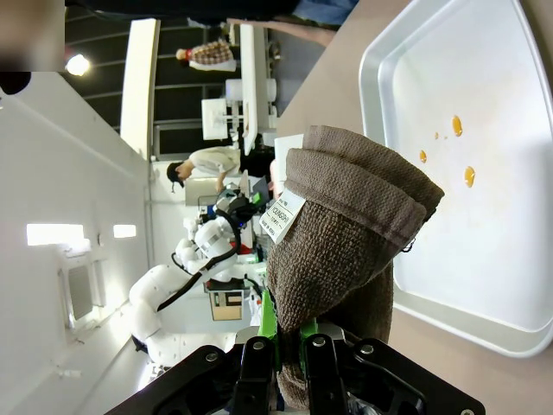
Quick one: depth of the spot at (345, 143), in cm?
That's 11.5 cm.
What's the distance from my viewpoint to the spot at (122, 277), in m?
I'd say 3.963 m.
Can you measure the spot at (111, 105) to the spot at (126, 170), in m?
About 1.773 m, straight-line.
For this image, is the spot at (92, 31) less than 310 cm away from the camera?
no
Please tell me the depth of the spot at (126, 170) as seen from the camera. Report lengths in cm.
About 452.6 cm from the camera.
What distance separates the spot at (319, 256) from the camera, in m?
Approximately 0.110 m.
